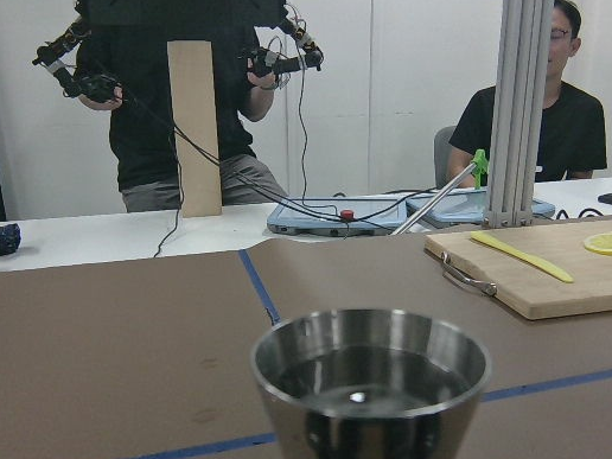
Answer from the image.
- What's the distance from my viewpoint to point <198, 161>?
- 1.29 metres
- How far away from the viewer does point <397, 113> sit?
- 2.78 metres
- depth from camera for point <547, 23>
- 0.72 metres
- Please tell me whether point <543, 346> or point <323, 206> is farther from the camera.
- point <323, 206>
- What's the depth of point <65, 280> in this frame?
- 0.65 metres
- distance from camera to point <327, 95>?
- 2.67 metres
- What's the length of the vector from point <323, 206> to point <397, 113>?
- 1.66 metres
